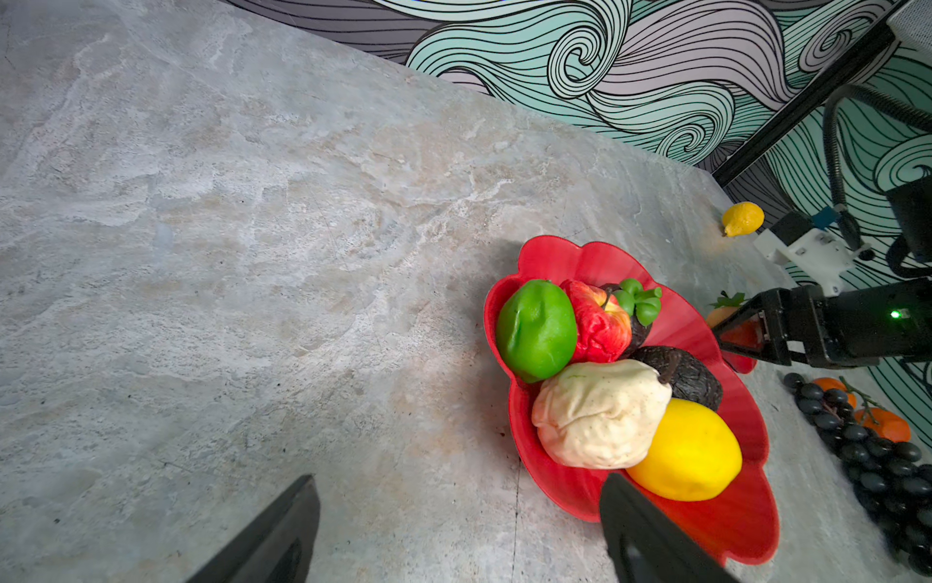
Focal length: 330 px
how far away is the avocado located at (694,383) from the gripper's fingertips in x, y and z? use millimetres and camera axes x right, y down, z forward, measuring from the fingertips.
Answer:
[188, 11, 166]
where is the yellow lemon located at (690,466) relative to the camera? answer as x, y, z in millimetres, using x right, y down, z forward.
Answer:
[154, 103, 217]
